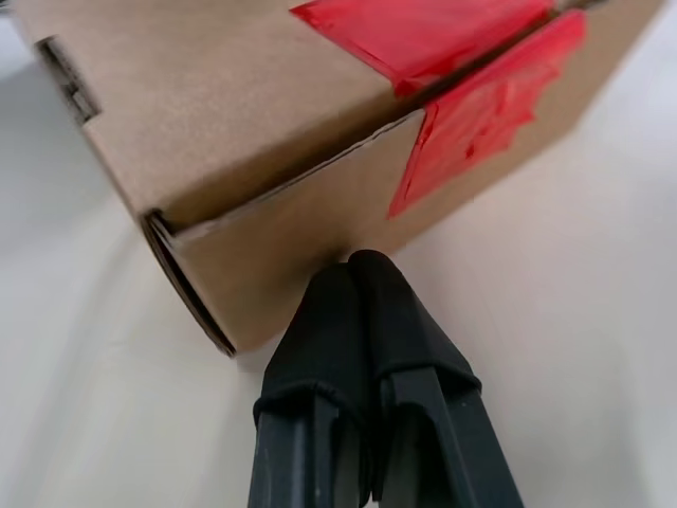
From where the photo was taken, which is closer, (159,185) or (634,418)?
(159,185)

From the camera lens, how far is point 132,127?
6.6 cm

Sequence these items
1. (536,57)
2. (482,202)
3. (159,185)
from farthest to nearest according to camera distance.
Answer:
(482,202) > (536,57) > (159,185)

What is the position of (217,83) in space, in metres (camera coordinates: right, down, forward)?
(-0.019, -0.029, 0.071)

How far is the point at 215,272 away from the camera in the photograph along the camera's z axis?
0.069m

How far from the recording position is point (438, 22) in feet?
0.264

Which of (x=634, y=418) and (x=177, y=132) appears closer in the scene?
(x=177, y=132)

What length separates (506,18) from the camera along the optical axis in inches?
3.22

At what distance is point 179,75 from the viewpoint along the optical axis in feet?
0.242

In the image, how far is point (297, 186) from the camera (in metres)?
0.066

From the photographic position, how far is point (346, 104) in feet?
0.216

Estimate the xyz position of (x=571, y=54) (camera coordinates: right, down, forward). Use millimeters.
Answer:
(57, -46, 96)

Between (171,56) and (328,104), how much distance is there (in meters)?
0.034

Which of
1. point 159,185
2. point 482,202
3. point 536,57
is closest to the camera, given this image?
point 159,185

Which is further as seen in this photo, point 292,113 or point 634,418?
point 634,418

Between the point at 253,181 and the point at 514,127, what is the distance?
0.259 ft

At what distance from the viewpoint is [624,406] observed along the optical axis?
0.110 meters

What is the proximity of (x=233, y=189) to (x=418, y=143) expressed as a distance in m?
0.039

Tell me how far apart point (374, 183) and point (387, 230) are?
0.95 inches

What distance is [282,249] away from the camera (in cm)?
7.6

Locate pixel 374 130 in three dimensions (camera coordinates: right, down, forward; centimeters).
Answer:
(0.8, -2.1, 7.1)
